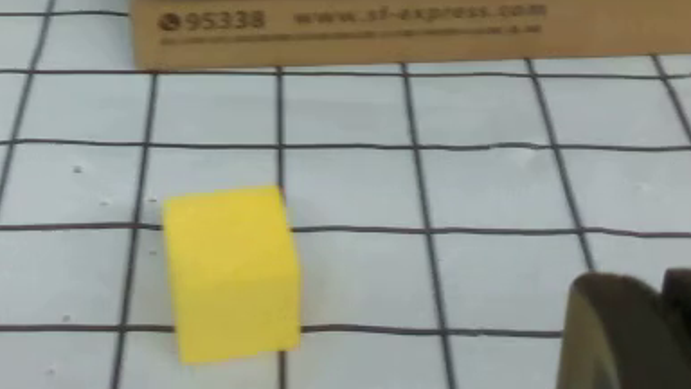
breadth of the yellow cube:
4 centimeters
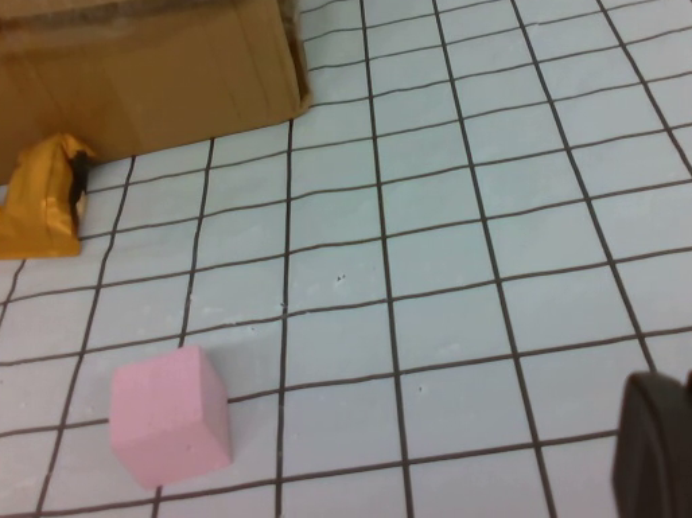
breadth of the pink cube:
5 centimeters
